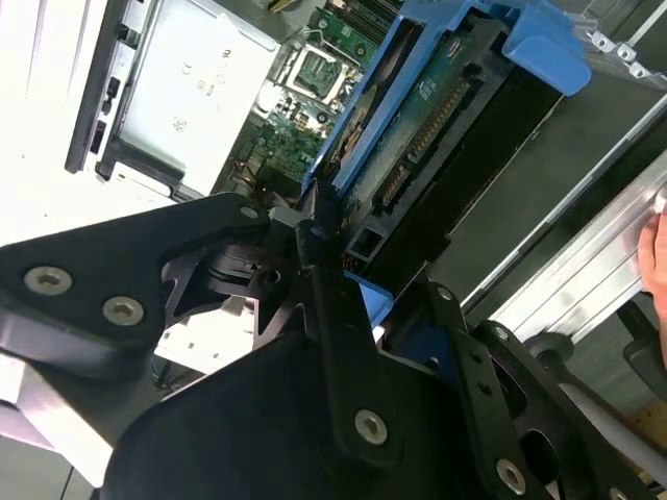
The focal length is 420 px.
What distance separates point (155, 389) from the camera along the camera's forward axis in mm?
69

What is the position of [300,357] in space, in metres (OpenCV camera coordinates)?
(-0.006, 0.021, 0.079)

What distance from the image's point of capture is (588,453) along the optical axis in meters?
0.084

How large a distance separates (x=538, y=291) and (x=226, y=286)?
21.57 inches

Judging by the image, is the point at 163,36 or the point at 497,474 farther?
the point at 163,36

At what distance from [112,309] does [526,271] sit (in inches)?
13.05

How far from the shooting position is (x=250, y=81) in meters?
0.281

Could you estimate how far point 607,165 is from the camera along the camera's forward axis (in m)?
0.292

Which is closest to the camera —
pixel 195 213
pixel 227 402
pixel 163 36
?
pixel 227 402

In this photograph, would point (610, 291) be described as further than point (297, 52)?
Yes

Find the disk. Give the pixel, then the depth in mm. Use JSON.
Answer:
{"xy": [427, 116], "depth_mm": 105}

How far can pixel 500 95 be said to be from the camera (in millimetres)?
97

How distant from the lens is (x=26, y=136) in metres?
0.474

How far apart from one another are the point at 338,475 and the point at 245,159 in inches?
15.82

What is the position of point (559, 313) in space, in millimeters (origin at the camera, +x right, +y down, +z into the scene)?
(322, 92, 582)

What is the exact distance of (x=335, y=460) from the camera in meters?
0.060

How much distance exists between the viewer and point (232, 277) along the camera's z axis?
114 mm

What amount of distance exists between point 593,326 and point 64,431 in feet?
2.230
